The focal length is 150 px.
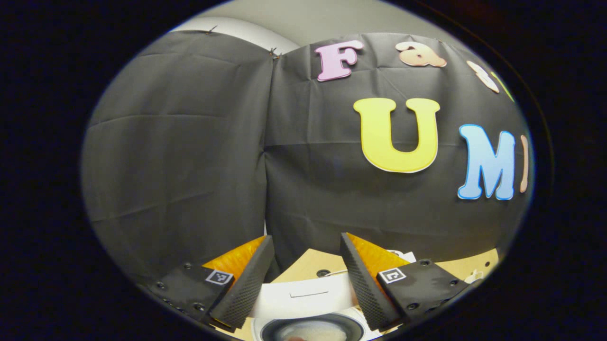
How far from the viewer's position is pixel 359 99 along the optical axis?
53.6 cm

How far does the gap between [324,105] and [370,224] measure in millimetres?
620

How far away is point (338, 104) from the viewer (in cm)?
58.6

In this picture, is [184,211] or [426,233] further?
[184,211]

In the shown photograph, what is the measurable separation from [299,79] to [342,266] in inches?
43.20

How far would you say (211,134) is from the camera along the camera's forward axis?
1.888 ft

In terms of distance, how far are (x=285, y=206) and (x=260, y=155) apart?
1.124 feet

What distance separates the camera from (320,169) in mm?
640

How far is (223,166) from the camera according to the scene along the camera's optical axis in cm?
63.1

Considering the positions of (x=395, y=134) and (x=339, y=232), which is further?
(x=339, y=232)

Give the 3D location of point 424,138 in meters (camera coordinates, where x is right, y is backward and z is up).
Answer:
(0.421, -0.399, 0.139)

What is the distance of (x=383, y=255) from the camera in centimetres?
9.3

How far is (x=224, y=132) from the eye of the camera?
621mm

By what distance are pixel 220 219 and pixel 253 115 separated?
0.633m

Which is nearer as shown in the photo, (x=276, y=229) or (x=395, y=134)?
(x=395, y=134)

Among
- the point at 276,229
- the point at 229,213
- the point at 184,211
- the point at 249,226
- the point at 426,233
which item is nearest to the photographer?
the point at 426,233

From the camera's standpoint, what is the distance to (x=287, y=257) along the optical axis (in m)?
0.869

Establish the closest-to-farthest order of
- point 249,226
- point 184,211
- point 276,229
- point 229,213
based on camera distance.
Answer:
point 184,211 < point 229,213 < point 249,226 < point 276,229

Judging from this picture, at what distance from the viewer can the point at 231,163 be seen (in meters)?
0.665

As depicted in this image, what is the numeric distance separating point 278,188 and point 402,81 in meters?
0.839

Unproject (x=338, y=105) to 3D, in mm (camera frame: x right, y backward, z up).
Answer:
(146, -588, 332)

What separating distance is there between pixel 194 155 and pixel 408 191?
34.20 inches

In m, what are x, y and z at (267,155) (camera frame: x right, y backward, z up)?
(-0.200, -0.797, 0.105)
